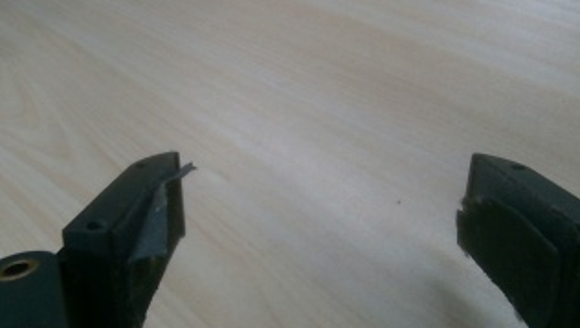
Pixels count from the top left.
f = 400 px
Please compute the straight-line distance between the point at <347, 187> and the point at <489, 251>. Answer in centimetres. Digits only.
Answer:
6.4
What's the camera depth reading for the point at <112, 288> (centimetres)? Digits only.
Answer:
6.7
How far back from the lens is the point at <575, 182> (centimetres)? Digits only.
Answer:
13.5
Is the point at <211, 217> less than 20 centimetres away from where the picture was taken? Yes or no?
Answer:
Yes
